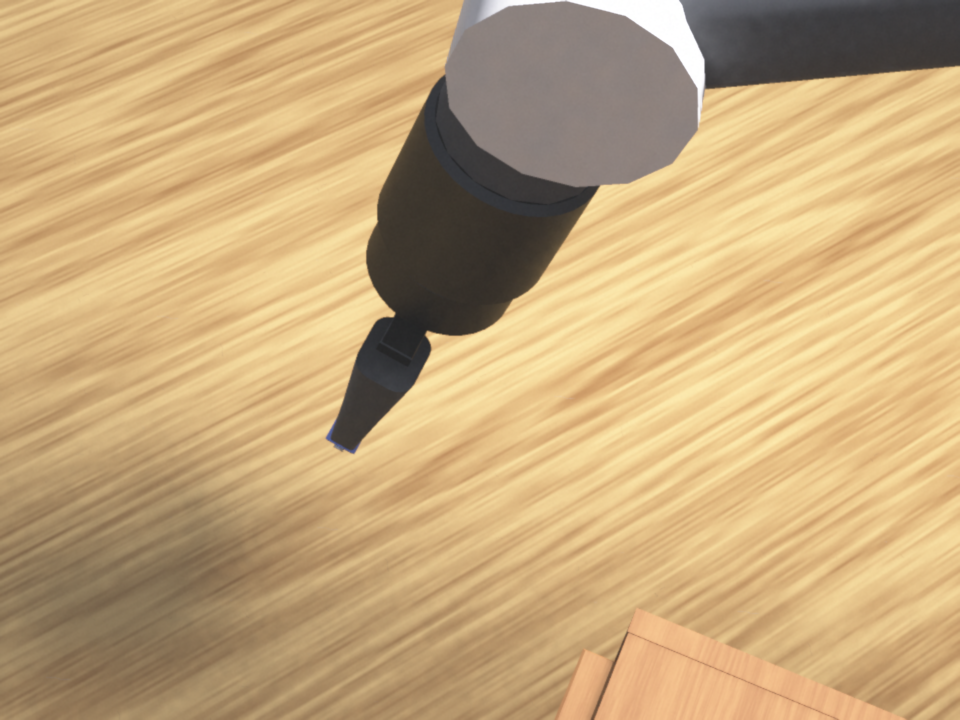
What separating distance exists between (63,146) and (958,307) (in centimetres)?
51.8

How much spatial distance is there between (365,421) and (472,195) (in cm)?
13.8

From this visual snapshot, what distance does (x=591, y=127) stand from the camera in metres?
0.635

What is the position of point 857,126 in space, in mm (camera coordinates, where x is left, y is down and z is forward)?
(-231, -143, 1217)

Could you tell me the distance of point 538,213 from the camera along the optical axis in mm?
694

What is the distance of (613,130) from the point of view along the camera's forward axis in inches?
24.97

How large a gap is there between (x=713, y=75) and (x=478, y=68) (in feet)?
0.243

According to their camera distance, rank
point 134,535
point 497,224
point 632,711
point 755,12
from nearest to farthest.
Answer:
point 755,12 < point 632,711 < point 497,224 < point 134,535

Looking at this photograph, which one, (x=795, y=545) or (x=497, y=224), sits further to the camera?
(x=795, y=545)

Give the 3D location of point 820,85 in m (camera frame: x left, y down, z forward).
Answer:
(-0.211, -0.170, 1.233)

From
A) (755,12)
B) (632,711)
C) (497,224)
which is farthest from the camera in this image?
(497,224)

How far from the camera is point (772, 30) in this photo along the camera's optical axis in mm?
607

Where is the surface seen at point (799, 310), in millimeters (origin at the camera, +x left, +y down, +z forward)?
(-181, -28, 1128)

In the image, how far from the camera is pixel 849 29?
0.600 m

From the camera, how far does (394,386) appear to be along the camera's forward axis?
754 mm

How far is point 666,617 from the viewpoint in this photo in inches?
39.42

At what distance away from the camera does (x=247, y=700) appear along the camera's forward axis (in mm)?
944

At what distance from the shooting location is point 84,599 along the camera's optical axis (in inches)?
37.90

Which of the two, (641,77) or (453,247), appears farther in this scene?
(453,247)

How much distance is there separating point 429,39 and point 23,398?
34.9 centimetres

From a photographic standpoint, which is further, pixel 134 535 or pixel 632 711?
pixel 134 535

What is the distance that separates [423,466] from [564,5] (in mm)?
469

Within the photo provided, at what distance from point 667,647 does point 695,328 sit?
0.465 metres
